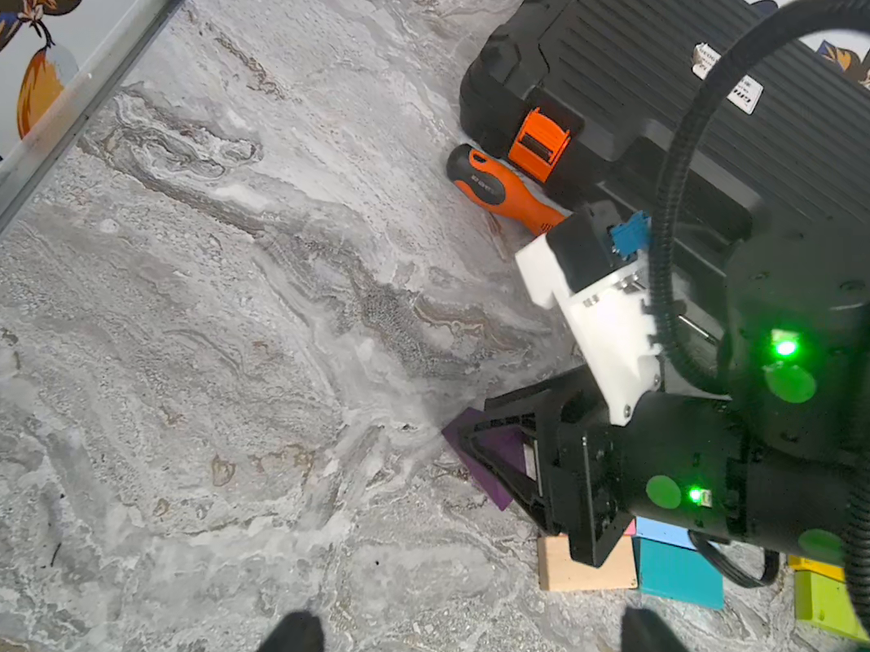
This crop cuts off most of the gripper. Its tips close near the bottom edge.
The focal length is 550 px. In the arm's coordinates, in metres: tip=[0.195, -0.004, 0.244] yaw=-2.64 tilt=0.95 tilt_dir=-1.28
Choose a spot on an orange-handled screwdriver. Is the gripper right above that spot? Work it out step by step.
Orange-handled screwdriver: at (478, 174)
Where the gripper would land: (353, 623)
Error right in the image ≈ 0.064 m
Error up in the image ≈ 0.282 m
Image right, in the arm's axes = (cos(yaw), sin(yaw)) = (cos(-2.64), sin(-2.64)) = (-0.877, -0.481)
Image up, in the arm's axes = (-sin(yaw), cos(yaw)) = (0.481, -0.877)
Move = error right * image right + error up * image up = 0.064 * (-0.877, -0.481) + 0.282 * (0.481, -0.877) = (0.080, -0.278) m
Target = tip + move = (0.195, -0.004) + (0.080, -0.278) = (0.275, -0.282) m
Distance to move = sqrt(0.080^2 + (-0.278)^2) = 0.289 m
Lined up (within 0.02 m)? 0.289 >= 0.02, so no
